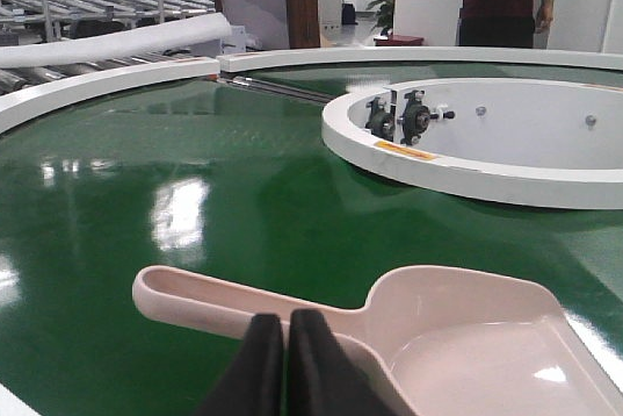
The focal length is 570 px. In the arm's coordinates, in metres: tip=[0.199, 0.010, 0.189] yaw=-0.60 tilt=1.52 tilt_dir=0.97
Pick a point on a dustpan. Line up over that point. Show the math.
Dustpan: pixel (473, 359)
Going straight down, the gripper lands: below the picture
Offset right in the picture: about 0.126 m
Offset up in the picture: about 0.204 m
Picture right, in the arm's axes = (cos(yaw), sin(yaw)) = (cos(-0.60), sin(-0.60)) = (0.825, -0.565)
Picture up, in the arm's axes = (-sin(yaw), cos(yaw)) = (0.565, 0.825)
Move = offset right * picture right + offset up * picture up = 0.126 * (0.825, -0.565) + 0.204 * (0.565, 0.825) = (0.219, 0.097) m
New position = tip + move = (0.199, 0.010) + (0.219, 0.097) = (0.418, 0.107) m
Distance to move = sqrt(0.219^2 + 0.097^2) = 0.240 m
Lined up before moving (within 0.02 m)? 0.240 >= 0.02, so no
